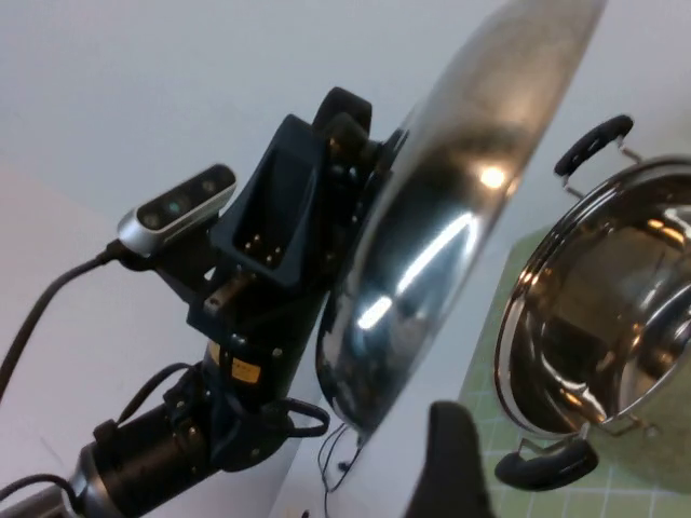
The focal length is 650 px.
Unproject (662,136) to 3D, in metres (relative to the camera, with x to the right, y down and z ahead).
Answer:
(0.316, -0.135, 0.653)

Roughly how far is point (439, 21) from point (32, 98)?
61.8 cm

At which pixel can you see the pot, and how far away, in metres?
[605,313], 0.579 metres

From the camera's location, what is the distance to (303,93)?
77.6cm

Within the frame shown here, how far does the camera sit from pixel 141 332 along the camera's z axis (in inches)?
44.29

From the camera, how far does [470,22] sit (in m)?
0.61

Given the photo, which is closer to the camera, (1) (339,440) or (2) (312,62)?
(2) (312,62)

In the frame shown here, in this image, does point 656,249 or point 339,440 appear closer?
point 656,249

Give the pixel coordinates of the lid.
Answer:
(454,216)

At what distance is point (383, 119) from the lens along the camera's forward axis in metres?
0.76

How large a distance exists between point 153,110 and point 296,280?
68.6 cm

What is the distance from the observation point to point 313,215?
289mm

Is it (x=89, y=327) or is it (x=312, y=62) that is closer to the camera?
(x=312, y=62)

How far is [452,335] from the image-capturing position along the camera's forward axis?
2.912 ft

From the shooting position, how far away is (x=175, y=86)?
0.85m

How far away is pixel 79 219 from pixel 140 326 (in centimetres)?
20.7

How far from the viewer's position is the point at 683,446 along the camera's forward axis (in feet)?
1.35

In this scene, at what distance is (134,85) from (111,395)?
0.52 metres

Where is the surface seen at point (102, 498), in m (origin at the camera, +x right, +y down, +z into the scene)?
(-0.141, 0.131, 0.385)
